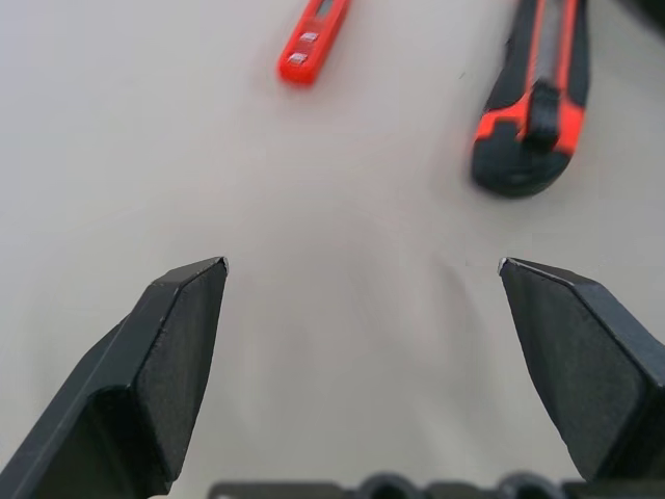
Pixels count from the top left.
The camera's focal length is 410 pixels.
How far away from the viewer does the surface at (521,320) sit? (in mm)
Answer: 94 mm.
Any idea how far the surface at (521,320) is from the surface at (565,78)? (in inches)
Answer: Approximately 4.8 in.
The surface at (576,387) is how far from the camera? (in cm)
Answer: Close to 7.2 cm.
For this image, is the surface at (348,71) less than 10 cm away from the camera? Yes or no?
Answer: no
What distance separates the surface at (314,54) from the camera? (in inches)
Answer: Roughly 7.0 in from the viewpoint.
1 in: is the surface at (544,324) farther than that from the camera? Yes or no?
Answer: yes
